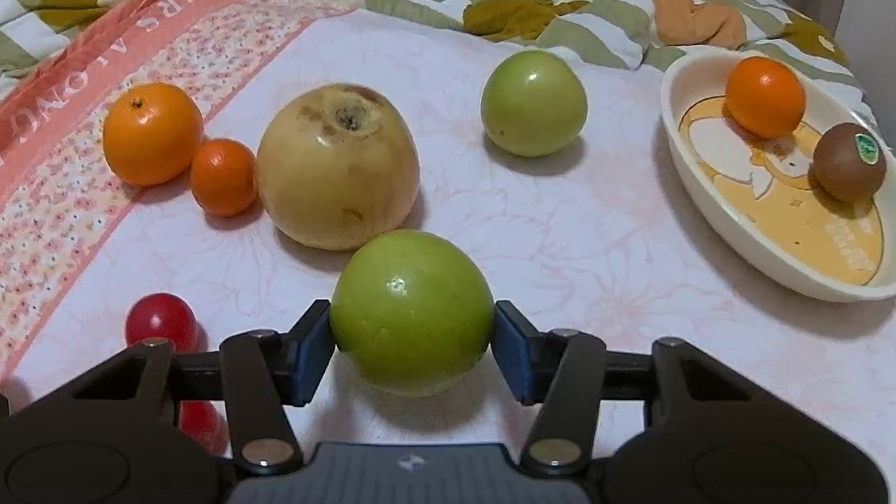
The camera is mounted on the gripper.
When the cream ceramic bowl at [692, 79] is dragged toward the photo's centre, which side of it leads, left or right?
Left
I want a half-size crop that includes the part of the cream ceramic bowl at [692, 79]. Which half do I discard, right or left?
Left
